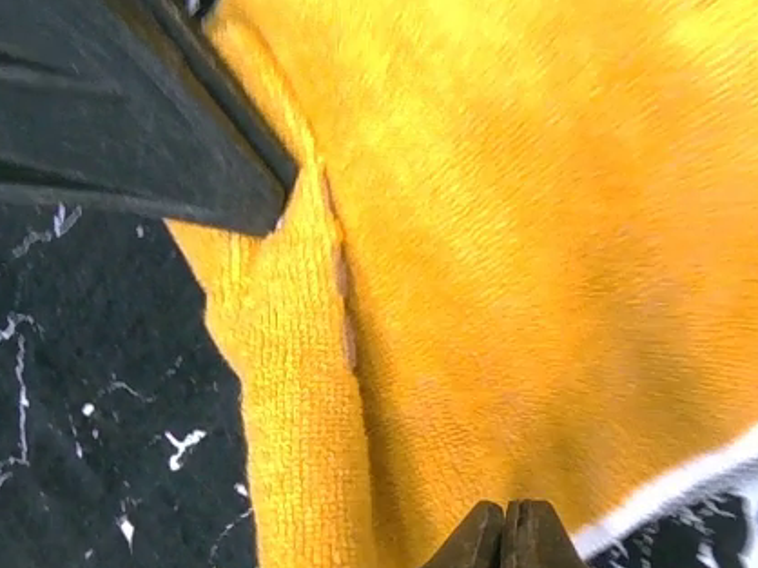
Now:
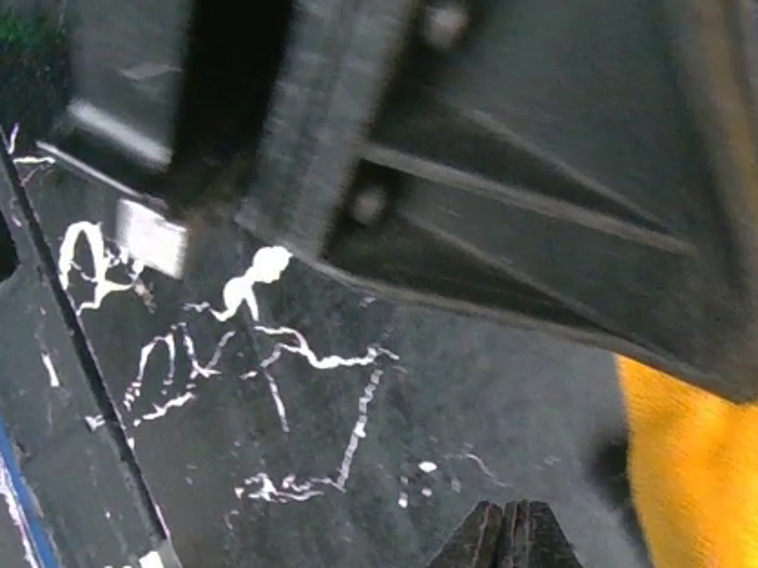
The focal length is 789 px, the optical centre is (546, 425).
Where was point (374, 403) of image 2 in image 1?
[27, 370]
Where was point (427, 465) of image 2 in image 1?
[87, 408]
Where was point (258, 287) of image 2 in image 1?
out of view
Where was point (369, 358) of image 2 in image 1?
[10, 329]
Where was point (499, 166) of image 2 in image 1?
out of view
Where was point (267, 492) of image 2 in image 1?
out of view
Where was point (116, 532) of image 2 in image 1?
out of view
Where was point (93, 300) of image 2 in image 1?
out of view
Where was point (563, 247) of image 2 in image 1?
[25, 116]
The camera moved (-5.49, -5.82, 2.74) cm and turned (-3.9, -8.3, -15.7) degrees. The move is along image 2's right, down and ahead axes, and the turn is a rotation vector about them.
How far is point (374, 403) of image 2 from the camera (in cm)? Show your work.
Match in image 1: (27, 370)
Lens distortion: small
Without the rotation = (27, 370) rotated by (3.9, 8.3, 15.7) degrees = (209, 207)
Parallax in y = 207 - 403 = -196 px
Pixels from centre = 207 - 425 = -218 px
Depth = (focal length · move down - pixels from centre · move ahead) / parallax = (789 · (-5.82) - (-218) · 2.74) / (-196) = (-4591.98 - (-597.32)) / (-196) = -3994.66 / (-196) = 20.4 cm
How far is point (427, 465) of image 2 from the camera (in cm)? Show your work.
Match in image 1: (87, 408)
Lens distortion: small
Without the rotation = (87, 408) rotated by (3.9, 8.3, 15.7) degrees = (252, 256)
Parallax in y = 256 - 465 = -209 px
Pixels from centre = 256 - 425 = -169 px
Depth = (focal length · move down - pixels from centre · move ahead) / parallax = (789 · (-5.82) - (-169) · 2.74) / (-209) = (-4591.98 - (-463.06)) / (-209) = -4128.92 / (-209) = 19.8 cm
